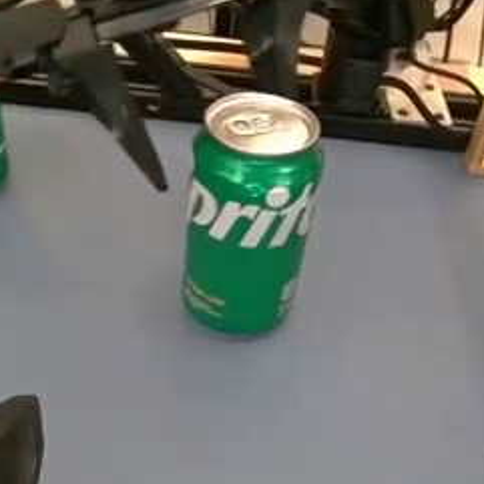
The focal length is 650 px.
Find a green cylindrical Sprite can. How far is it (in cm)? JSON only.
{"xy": [250, 215], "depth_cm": 31.5}
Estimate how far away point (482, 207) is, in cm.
49.5
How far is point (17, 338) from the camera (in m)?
0.365
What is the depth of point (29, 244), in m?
0.422
